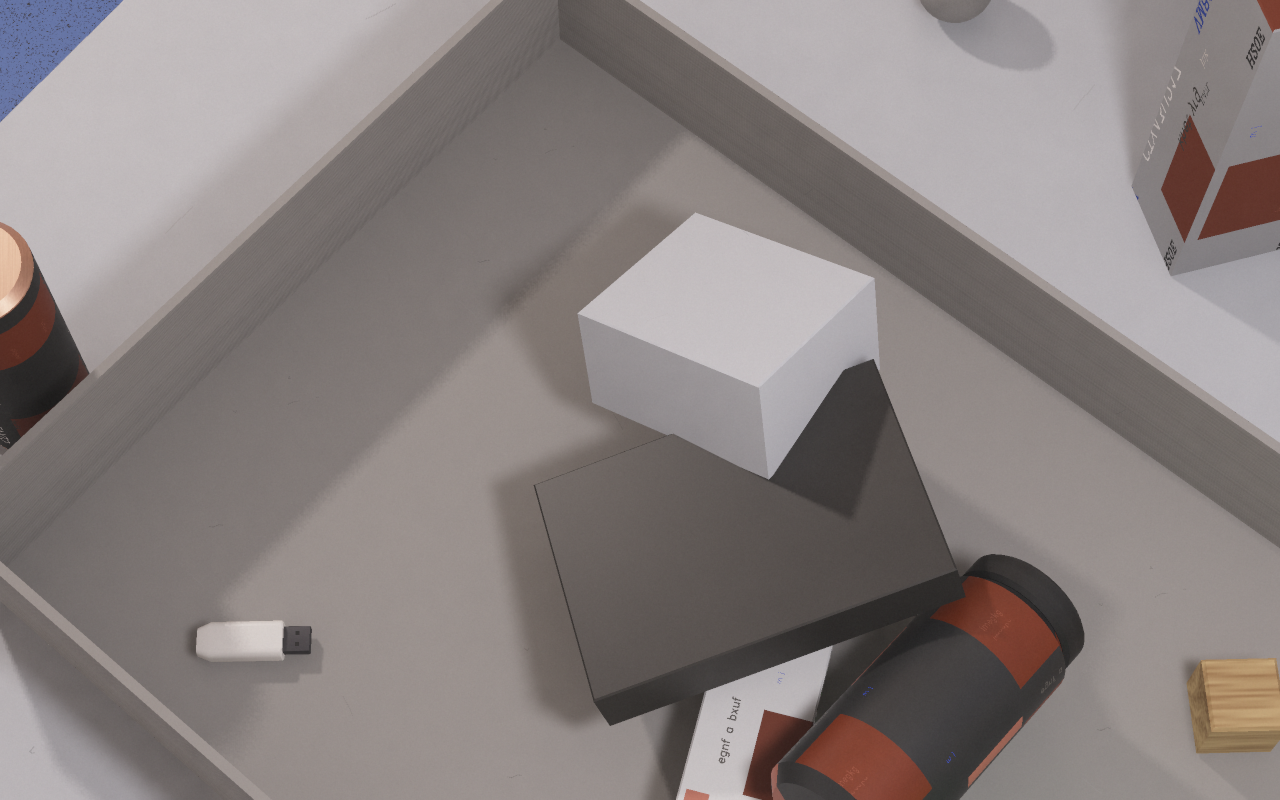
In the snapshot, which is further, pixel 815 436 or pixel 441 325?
pixel 441 325

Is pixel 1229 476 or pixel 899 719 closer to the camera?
pixel 899 719

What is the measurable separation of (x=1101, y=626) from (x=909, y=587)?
136mm

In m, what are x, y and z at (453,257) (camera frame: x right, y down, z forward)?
(-0.091, -0.069, 1.108)

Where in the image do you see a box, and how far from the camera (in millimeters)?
[727,340], 963 millimeters

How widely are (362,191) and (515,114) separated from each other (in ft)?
0.323

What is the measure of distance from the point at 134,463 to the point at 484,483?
0.537 ft

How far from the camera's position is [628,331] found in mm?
975

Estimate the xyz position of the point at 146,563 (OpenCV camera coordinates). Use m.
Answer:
(-0.225, 0.075, 1.037)

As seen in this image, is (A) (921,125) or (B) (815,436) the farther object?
(A) (921,125)

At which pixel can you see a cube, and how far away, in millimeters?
[1235, 705], 972 millimeters

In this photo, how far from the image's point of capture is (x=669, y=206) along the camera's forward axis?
1.121m

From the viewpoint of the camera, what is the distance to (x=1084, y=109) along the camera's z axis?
3.772 feet

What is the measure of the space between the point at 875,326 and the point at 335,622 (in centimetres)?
27.6

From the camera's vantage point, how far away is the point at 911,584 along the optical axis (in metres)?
0.930

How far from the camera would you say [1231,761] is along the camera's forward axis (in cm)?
99.4

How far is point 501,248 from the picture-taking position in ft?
3.643

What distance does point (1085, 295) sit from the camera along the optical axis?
43.38 inches

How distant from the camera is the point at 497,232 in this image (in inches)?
43.88
